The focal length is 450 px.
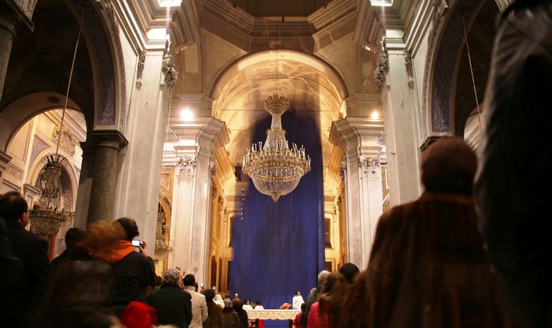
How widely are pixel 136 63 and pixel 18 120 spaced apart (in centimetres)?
376

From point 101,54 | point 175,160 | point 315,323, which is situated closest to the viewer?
point 315,323

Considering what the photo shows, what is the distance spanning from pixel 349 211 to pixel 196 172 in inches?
181

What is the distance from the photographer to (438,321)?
109 centimetres

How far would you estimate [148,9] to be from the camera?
7.57 meters

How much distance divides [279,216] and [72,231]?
572 inches

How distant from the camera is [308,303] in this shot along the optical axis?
3.96 m

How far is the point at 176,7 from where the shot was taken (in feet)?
25.4

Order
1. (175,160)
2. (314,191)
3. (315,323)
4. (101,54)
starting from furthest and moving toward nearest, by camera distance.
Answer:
(314,191) → (175,160) → (101,54) → (315,323)

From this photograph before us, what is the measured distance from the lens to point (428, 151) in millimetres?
1352

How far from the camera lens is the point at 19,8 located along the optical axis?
12.7ft

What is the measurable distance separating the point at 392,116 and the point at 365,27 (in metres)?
2.30

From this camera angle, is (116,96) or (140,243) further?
(116,96)

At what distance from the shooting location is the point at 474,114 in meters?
8.95

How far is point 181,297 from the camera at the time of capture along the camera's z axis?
369 centimetres

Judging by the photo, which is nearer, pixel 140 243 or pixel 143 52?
pixel 140 243

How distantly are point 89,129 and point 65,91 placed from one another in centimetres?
130

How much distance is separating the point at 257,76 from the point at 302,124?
2.84 meters

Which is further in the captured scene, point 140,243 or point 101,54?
point 101,54

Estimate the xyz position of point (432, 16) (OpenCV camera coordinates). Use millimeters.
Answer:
(2292, -2171, 6574)

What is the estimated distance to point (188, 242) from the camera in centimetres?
1197

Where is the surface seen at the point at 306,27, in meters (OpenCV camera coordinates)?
(0.94, -4.25, 13.97)

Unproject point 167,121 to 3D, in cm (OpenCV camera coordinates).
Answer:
(-223, -87, 921)
